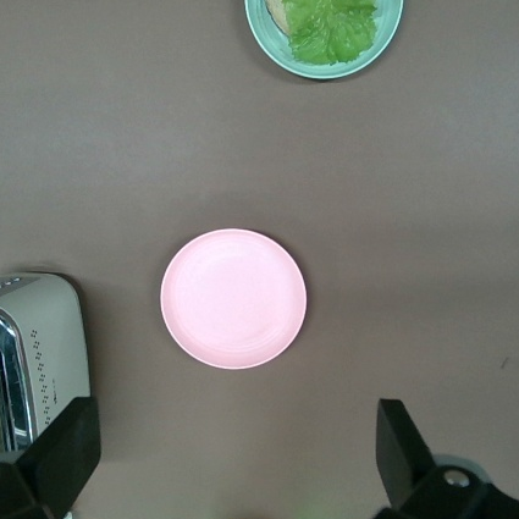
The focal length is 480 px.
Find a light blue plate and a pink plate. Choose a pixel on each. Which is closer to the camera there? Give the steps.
Light blue plate: at (387, 11), depth: about 60.1 cm
Pink plate: at (232, 290), depth: about 66.5 cm
Compare the depths: 60.1 < 66.5
Closer to the camera: light blue plate
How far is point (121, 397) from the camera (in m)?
0.69
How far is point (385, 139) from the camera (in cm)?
63.7
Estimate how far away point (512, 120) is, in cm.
63.3
